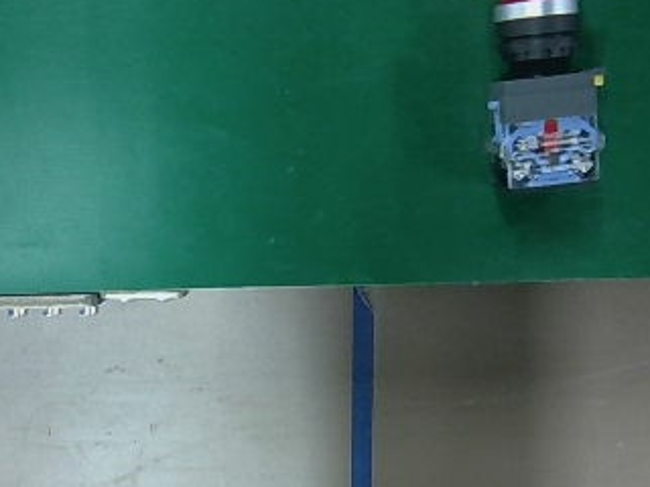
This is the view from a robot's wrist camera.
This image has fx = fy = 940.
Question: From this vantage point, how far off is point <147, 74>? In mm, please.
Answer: 364 millimeters.

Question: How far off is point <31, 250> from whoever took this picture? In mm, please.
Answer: 368 millimeters.

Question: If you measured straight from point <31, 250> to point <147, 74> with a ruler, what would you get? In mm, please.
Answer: 82 millimeters.

